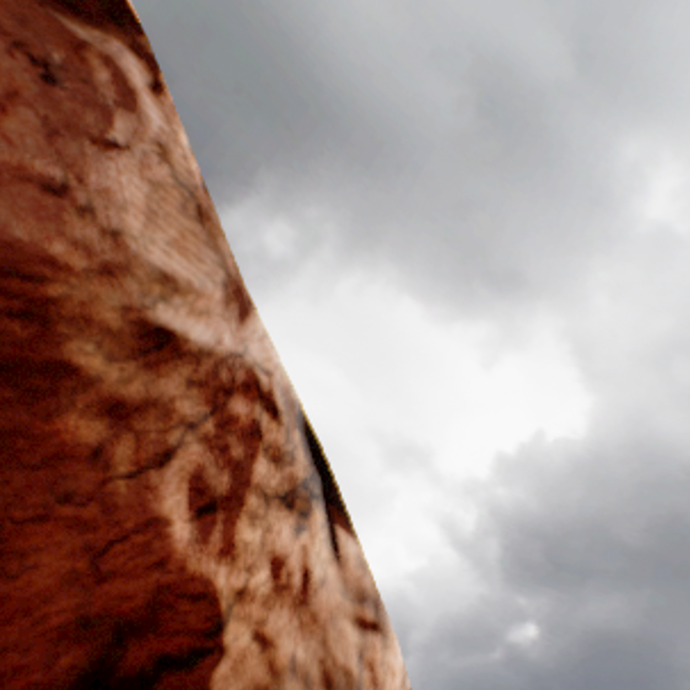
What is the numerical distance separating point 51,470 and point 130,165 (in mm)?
3103

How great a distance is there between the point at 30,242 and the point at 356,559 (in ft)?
16.5

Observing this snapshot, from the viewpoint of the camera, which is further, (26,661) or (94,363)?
(94,363)

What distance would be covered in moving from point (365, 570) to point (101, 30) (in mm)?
6510

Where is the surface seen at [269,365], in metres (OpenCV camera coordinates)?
(-0.80, 0.30, 8.15)

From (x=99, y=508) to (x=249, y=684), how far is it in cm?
222

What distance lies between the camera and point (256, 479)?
25.3 ft

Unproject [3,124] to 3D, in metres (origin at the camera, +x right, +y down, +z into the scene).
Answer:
(-2.80, -1.72, 6.80)

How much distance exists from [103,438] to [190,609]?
171 cm

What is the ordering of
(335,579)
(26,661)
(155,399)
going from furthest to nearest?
(335,579)
(155,399)
(26,661)

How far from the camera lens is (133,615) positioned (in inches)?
245

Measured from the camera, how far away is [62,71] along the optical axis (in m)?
7.55

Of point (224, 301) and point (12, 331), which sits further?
point (224, 301)

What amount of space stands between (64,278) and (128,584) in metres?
2.63

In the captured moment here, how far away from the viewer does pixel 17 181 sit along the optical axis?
6.58m

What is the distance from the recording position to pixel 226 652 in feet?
21.6

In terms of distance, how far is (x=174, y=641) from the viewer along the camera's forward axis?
6.29 metres

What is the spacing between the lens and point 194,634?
639 centimetres

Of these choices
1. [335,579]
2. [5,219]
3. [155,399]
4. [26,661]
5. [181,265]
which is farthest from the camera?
[335,579]

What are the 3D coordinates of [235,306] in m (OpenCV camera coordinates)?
(-1.09, -0.31, 7.79)

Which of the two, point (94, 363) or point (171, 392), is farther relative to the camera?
point (171, 392)

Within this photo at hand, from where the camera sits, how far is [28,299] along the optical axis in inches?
242

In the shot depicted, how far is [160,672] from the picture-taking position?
615cm
